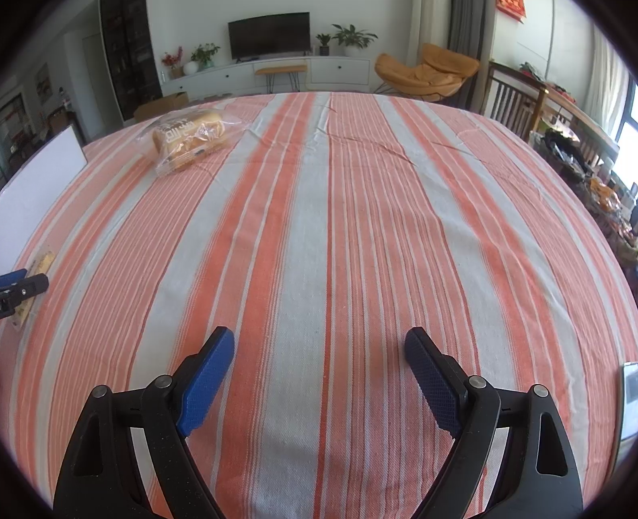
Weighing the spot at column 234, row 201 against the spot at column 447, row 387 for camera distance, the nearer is the spot at column 447, row 387.
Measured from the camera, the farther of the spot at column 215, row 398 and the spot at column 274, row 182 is the spot at column 274, row 182.
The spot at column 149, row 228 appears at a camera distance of 17.0 centimeters.
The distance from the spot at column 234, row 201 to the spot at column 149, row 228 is 7.9 centimeters.
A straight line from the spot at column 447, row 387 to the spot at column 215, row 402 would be 9.9 centimeters long.
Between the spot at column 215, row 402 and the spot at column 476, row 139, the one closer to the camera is the spot at column 215, row 402.
